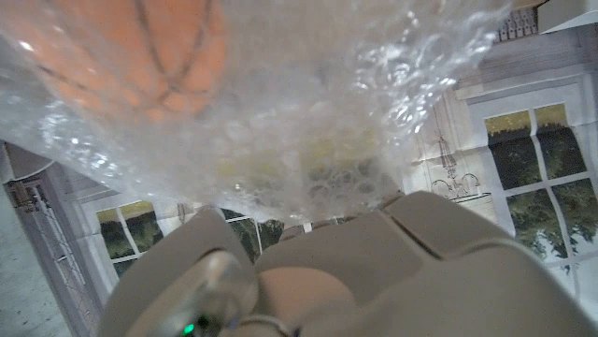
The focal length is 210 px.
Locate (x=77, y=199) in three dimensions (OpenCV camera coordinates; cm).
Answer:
(-56.6, 6.1, 54.1)

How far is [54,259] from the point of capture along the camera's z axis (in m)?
0.562

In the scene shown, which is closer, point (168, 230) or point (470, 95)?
point (470, 95)

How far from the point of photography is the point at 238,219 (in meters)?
0.464

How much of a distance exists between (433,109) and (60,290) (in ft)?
3.303

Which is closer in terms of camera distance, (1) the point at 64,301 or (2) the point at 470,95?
(2) the point at 470,95

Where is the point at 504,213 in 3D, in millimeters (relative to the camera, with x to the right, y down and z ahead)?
(371, 64, 368)

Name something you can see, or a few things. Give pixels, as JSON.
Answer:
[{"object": "orange ball", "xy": [140, 56]}]

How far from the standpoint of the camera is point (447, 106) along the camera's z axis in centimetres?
38.8

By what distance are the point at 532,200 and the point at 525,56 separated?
0.245m

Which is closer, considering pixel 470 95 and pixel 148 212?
pixel 470 95

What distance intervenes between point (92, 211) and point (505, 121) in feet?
3.095

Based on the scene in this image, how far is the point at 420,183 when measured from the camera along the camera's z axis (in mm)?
378

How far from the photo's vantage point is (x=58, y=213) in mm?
552

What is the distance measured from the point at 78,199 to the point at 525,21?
1049 millimetres

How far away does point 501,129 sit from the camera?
38.0cm

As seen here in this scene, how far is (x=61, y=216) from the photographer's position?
55.3 cm

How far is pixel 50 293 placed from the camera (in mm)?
570
